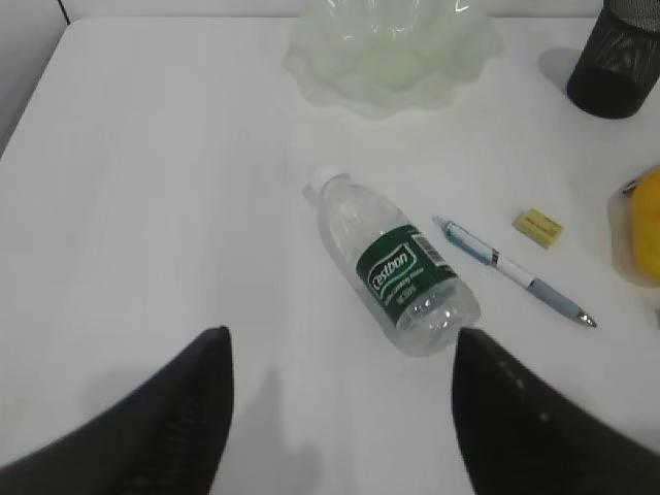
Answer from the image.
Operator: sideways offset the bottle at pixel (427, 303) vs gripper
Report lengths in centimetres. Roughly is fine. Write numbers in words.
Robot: Six centimetres to the right
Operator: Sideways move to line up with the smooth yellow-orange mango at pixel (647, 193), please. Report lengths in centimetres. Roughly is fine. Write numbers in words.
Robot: Twenty-six centimetres to the right
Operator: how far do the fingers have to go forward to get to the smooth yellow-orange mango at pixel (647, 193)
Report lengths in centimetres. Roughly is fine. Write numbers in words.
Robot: Thirty-one centimetres
